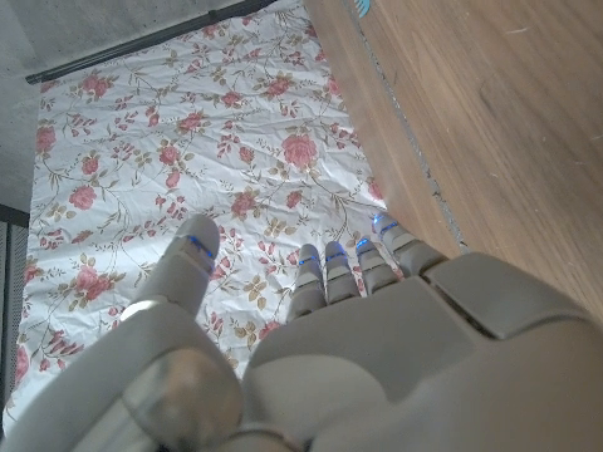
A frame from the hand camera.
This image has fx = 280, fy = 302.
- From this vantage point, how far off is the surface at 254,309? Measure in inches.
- about 22.1 in
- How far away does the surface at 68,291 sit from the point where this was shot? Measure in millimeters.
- about 675 mm
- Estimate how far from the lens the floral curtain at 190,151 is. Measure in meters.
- about 0.732 m
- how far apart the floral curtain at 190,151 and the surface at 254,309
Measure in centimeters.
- about 40.3 cm
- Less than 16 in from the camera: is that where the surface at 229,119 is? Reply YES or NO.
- NO
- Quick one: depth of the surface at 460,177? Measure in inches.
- about 9.8 in
